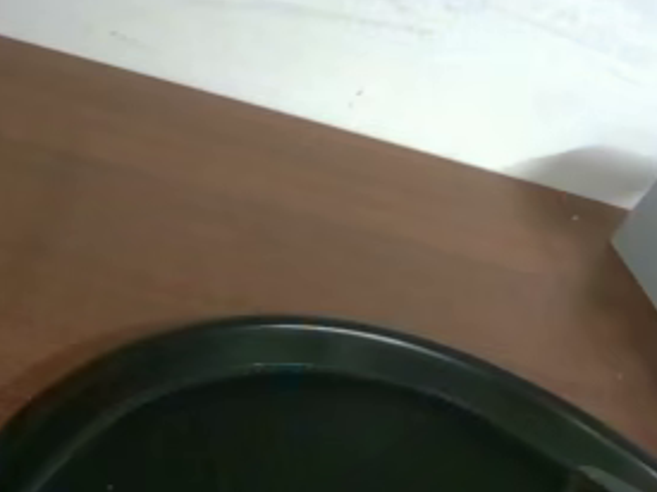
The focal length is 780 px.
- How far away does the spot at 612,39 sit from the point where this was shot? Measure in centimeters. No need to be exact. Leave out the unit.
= 63
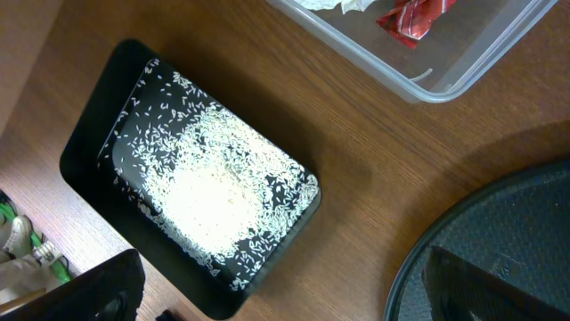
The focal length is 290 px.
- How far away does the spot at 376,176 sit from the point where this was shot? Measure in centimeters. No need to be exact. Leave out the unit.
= 28
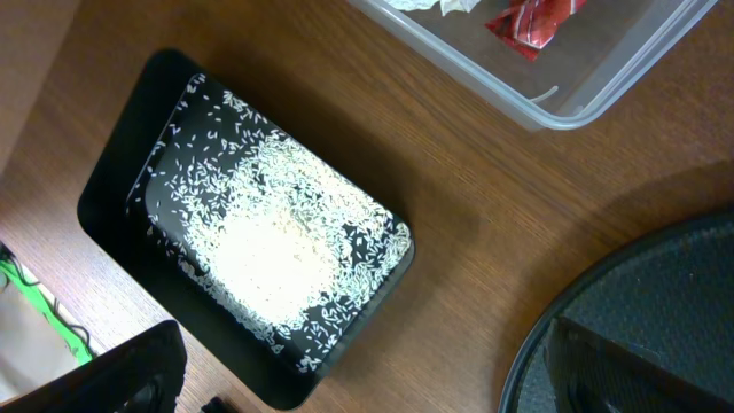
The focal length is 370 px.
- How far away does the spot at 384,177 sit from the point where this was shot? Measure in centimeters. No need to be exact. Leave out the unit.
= 30
